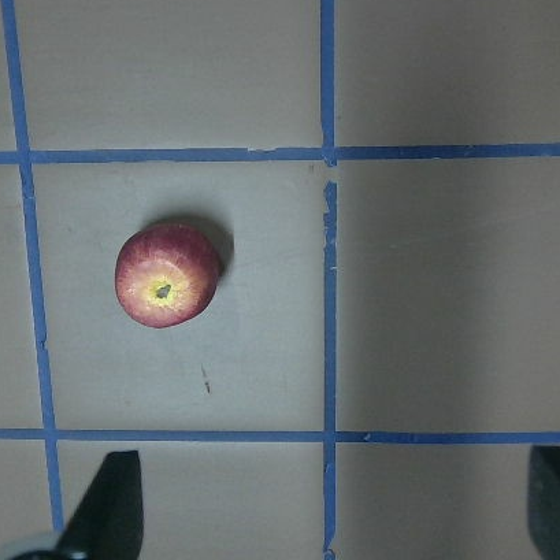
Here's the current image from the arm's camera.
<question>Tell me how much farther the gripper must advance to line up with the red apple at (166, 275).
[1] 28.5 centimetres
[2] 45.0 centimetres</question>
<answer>1</answer>
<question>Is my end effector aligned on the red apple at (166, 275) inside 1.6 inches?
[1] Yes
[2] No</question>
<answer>2</answer>
